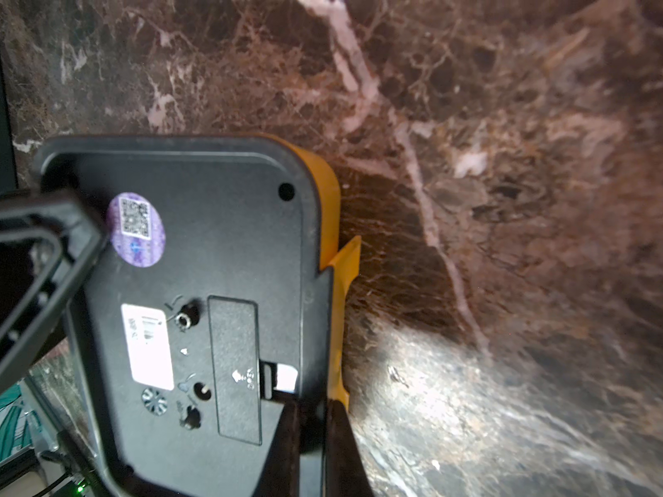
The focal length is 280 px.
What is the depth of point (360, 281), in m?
0.115
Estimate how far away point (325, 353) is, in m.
0.083
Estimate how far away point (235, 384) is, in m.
0.103
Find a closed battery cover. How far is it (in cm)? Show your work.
Position in the image: (235, 370)
Edge pixels: (232, 298), (237, 439)
Apparent size = sqrt((237 - 232)**2 + (439 - 298)**2) = 141 px
True size ~ 5.4 cm
Distance from the camera = focal length * true size / apparent size = 280 * 5.4 / 141 = 10.7 cm
